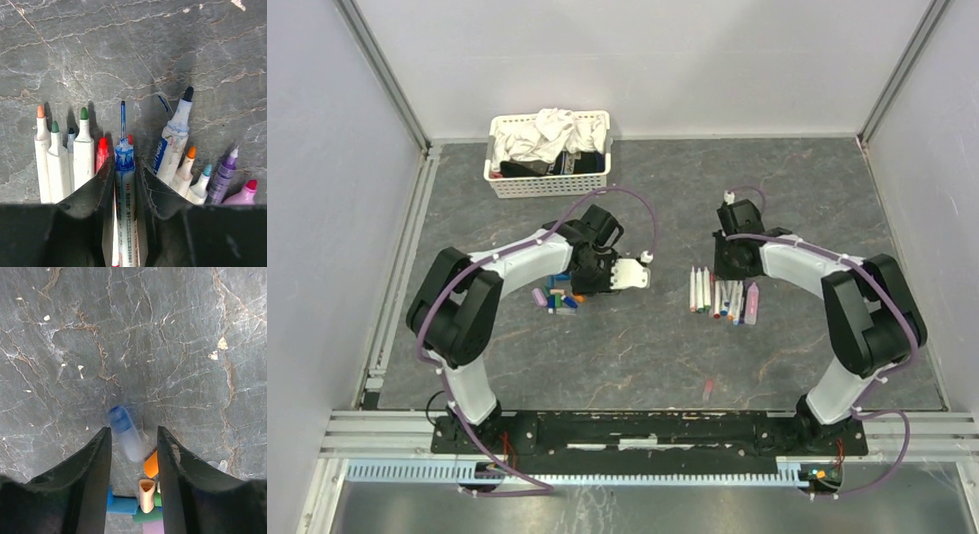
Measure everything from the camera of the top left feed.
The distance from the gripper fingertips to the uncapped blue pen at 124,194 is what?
3.4 cm.

